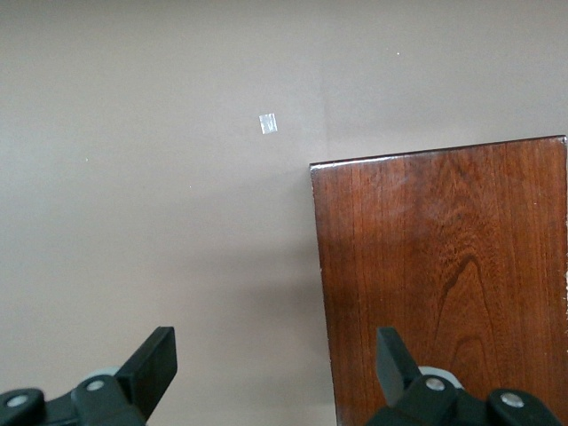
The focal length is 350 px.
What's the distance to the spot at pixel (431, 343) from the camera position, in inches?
14.7
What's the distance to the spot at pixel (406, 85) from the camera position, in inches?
21.1
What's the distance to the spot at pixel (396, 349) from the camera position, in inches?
5.0
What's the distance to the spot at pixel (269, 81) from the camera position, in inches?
21.4
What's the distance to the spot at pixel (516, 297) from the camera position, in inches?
14.2
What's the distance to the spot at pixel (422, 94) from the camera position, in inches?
21.1
